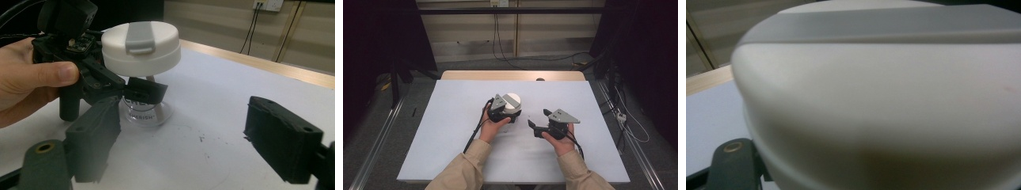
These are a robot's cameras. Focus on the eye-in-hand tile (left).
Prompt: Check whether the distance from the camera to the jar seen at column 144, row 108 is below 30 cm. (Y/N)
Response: Y

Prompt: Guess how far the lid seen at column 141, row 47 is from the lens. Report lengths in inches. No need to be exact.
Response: ~6 in

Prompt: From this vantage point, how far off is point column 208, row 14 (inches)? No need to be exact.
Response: ~54 in

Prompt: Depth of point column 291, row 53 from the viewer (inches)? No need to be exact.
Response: ~48 in

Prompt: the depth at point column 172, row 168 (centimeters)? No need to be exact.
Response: ~18 cm

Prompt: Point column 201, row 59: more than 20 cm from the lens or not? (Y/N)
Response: Y

